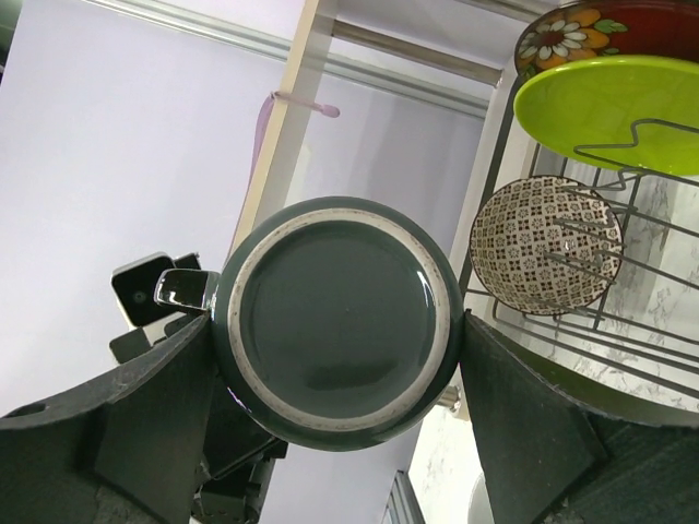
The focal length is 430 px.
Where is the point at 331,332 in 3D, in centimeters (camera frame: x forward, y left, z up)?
(13.5, 0.5, -2.2)

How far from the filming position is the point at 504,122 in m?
0.419

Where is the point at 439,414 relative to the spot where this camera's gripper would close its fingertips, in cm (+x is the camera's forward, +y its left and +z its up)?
(55.1, -15.4, -22.9)

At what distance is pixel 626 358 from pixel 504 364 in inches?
11.63

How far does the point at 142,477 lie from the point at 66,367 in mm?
897

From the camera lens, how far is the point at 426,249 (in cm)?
13.6

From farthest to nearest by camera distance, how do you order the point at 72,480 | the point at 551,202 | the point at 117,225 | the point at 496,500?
the point at 117,225
the point at 551,202
the point at 496,500
the point at 72,480

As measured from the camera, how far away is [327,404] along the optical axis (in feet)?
0.424

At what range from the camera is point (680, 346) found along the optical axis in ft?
0.938

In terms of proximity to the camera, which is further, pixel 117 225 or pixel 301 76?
pixel 117 225

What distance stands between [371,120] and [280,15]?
0.239m

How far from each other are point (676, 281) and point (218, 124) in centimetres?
74.9

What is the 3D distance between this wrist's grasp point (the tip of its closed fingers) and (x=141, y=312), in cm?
19.5

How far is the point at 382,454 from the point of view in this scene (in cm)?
84.3

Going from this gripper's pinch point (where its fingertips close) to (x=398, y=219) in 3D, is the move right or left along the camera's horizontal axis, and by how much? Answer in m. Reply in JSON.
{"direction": "right", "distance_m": 0.018}

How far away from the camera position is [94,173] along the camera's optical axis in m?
0.802

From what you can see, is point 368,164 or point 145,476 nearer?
point 145,476

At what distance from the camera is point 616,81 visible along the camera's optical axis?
242 mm

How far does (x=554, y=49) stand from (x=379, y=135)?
52.8 centimetres

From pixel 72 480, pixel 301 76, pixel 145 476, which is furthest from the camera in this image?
pixel 301 76

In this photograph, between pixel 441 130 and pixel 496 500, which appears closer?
pixel 496 500

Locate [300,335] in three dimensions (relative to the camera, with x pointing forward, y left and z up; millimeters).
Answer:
(134, 15, -23)

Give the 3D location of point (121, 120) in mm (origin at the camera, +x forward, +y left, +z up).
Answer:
(800, 427, 270)

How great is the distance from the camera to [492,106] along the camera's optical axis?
2.169ft

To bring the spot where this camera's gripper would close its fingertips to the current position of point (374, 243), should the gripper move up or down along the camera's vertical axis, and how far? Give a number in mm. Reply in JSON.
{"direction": "up", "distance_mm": 27}

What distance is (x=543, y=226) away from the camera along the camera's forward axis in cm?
39.2

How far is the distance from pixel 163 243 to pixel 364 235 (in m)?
0.761
